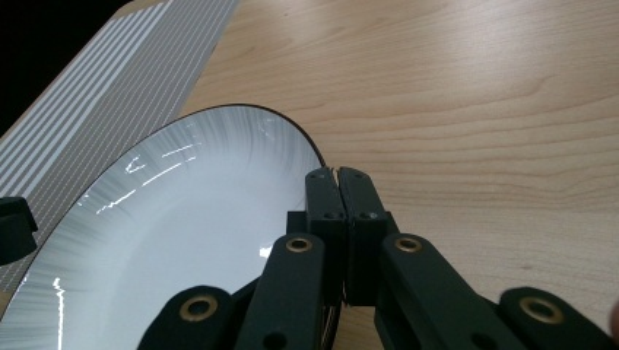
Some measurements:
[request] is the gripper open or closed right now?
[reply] closed, or very nearly
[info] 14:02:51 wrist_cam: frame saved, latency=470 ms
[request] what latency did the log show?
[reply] 470 ms
[request] Along the viewing direction, how far away is the plate @ column 190, row 219?
[reply] The camera sees the plate @ column 190, row 219 at a depth of 186 mm.
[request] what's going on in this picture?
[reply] a black gripper is at the rim of a shiny white plate with a dark edge, on a light wooden table next to a grey and white striped strip.
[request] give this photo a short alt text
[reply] robot gripper over a plate's edge
[request] which is nearer, the spot at column 540, row 72 or the spot at column 343, row 219
[reply] Between the spot at column 343, row 219 and the spot at column 540, row 72, the nearer to the camera turns out to be the spot at column 343, row 219.
